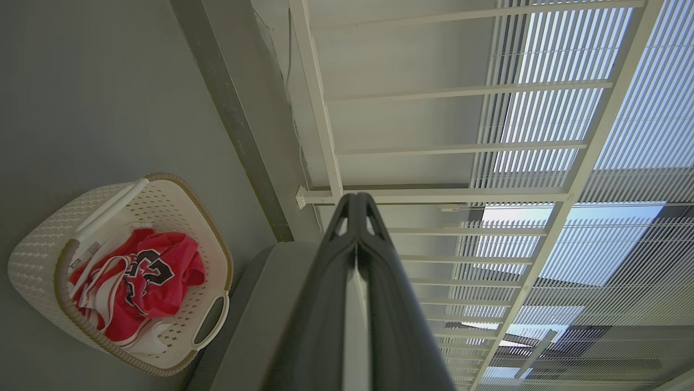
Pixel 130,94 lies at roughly 48.0 cm from the camera.
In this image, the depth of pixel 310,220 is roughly 124.1 cm.
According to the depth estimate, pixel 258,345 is 56.8 cm from the camera.
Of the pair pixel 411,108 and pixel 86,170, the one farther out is pixel 411,108.
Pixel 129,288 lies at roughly 39.7 cm from the camera.
